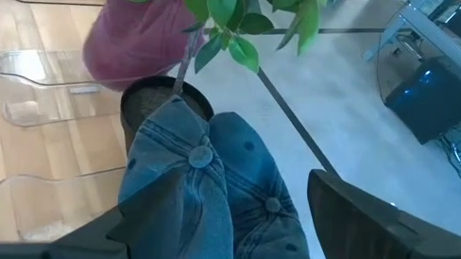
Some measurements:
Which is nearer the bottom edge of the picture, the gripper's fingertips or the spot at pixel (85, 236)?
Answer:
The spot at pixel (85, 236) is closer to the bottom edge than the gripper's fingertips.
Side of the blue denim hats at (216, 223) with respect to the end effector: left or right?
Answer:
Hmm, left.
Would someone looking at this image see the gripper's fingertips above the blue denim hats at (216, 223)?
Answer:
Yes.
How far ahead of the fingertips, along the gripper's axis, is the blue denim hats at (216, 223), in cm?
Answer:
Roughly 6.5 cm.
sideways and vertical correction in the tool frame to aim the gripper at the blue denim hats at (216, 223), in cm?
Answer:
Move 1.0 cm to the left and 6.1 cm down.
